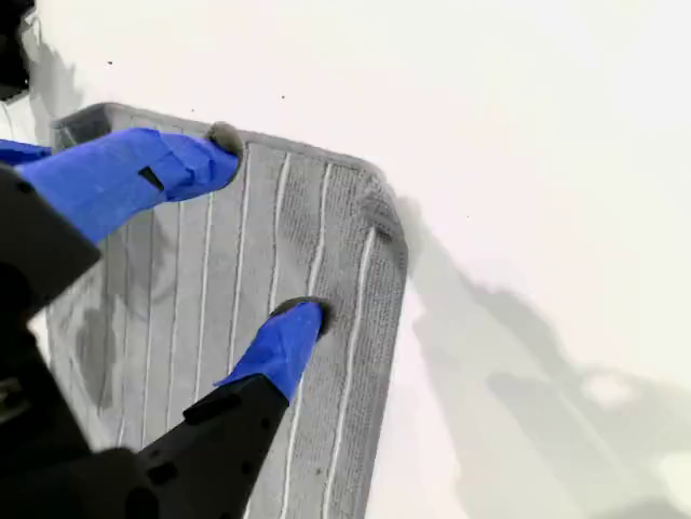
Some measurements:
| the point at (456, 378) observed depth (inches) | 5.9 |
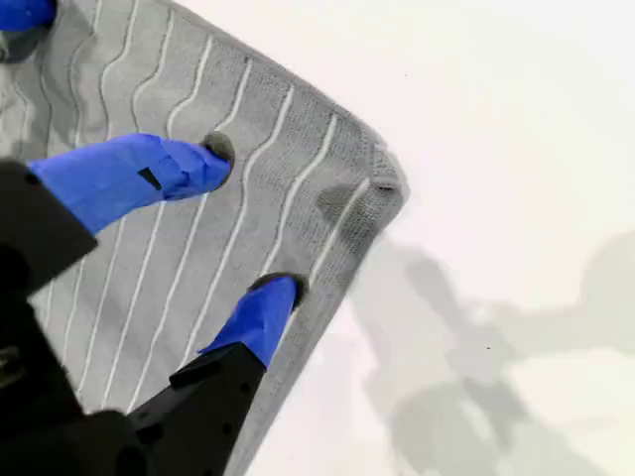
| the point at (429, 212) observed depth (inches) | 6.5 |
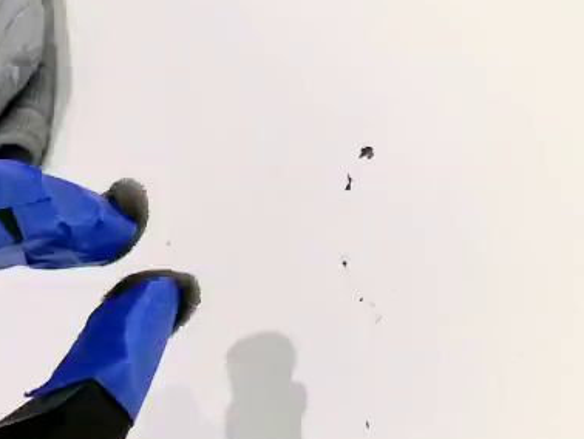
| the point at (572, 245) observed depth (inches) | 5.1 |
